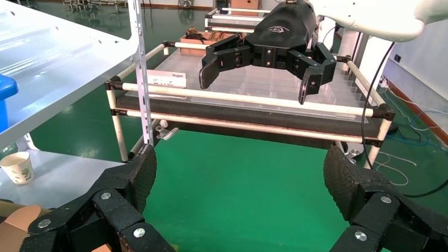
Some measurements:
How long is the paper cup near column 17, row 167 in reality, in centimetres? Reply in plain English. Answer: The longest side of the paper cup near column 17, row 167 is approximately 9.5 cm.
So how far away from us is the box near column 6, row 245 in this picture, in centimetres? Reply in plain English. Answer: From the viewpoint of this photo, the box near column 6, row 245 is 41.5 cm away.
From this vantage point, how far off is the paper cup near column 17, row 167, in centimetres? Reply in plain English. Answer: The z-distance from the camera to the paper cup near column 17, row 167 is 76.5 cm.
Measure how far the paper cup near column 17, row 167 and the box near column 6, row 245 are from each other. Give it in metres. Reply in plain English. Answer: Taking depth into account, the paper cup near column 17, row 167 and the box near column 6, row 245 are 0.447 m apart.
